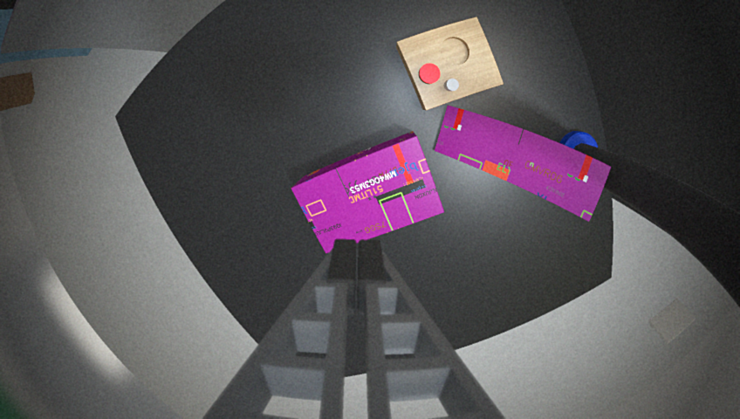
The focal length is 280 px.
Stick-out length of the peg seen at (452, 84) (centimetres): 2.0
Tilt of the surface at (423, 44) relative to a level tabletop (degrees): 0
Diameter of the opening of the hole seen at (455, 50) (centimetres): 4.0
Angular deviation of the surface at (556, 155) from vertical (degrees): 50
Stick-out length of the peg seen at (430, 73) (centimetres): 1.6
